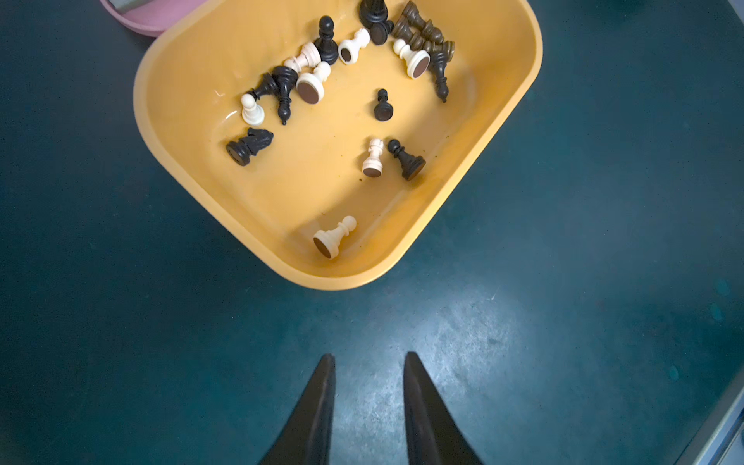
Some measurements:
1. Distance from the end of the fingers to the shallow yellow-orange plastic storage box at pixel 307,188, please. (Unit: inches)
5.3 in.
